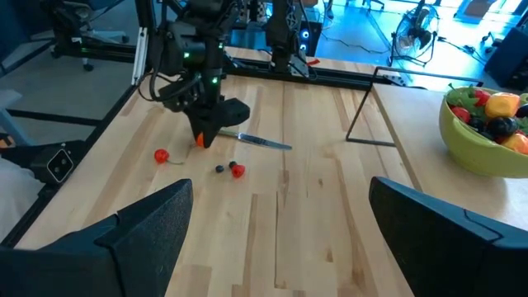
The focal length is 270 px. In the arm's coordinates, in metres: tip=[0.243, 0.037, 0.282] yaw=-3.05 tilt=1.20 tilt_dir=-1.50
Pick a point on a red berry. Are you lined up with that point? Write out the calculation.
Red berry: at (162, 153)
Where the gripper would land if lowered straight down: below the picture
Offset right in the picture ≈ -0.184 m
Offset up in the picture ≈ 0.291 m
Picture right, in the arm's axes = (cos(yaw), sin(yaw)) = (cos(-3.05), sin(-3.05)) = (-0.996, -0.091)
Picture up, in the arm's axes = (-sin(yaw), cos(yaw)) = (0.091, -0.996)
Move = offset right × picture right + offset up × picture up = -0.184 × (-0.996, -0.091) + 0.291 × (0.091, -0.996) = (0.210, -0.273) m
New position = tip + move = (0.243, 0.037) + (0.210, -0.273) = (0.453, -0.236) m
Distance to move = √(0.210² + (-0.273)²) = 0.344 m
Lined up (within 0.02 m)? 0.344 ≥ 0.02, so no
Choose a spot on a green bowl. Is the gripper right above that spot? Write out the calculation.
Green bowl: at (488, 159)
Where the gripper would land if lowered straight down: below the picture
Offset right in the picture ≈ 0.251 m
Offset up in the picture ≈ 0.148 m
Picture right, in the arm's axes = (cos(yaw), sin(yaw)) = (cos(-3.05), sin(-3.05)) = (-0.996, -0.091)
Picture up, in the arm's axes = (-sin(yaw), cos(yaw)) = (0.091, -0.996)
Move = offset right × picture right + offset up × picture up = 0.251 × (-0.996, -0.091) + 0.148 × (0.091, -0.996) = (-0.237, -0.170) m
New position = tip + move = (0.243, 0.037) + (-0.237, -0.170) = (0.006, -0.133) m
Distance to move = √((-0.237)² + (-0.170)²) = 0.292 m
Lined up (within 0.02 m)? 0.292 ≥ 0.02, so no
